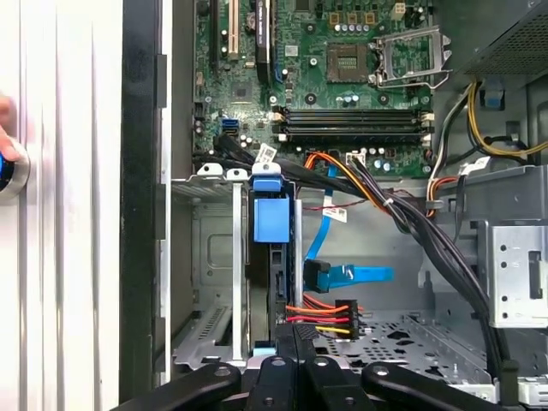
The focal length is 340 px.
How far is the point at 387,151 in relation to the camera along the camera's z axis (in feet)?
1.128

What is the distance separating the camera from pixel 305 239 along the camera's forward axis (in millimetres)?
364

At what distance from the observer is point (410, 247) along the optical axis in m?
0.366

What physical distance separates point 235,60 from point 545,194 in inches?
11.57

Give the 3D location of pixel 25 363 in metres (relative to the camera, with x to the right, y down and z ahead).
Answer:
(-0.268, 0.168, 0.366)

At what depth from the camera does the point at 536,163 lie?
0.337m

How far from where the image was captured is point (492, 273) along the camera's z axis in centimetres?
20.5

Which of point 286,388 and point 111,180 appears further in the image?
point 111,180

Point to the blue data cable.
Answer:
(347, 276)

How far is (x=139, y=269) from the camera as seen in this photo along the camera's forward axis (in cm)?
19.0

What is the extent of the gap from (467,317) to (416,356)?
70 mm

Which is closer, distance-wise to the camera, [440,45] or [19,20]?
[440,45]

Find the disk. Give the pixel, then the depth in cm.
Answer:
(274, 283), 21.1 cm

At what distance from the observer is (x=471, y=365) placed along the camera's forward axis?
0.234 metres

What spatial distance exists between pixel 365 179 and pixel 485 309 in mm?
135

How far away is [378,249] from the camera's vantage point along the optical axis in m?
0.366

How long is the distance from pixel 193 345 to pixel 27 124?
0.316m

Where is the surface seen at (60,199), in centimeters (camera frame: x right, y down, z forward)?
(-23.3, -1.1, 37.1)

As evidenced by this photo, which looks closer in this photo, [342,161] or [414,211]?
[414,211]
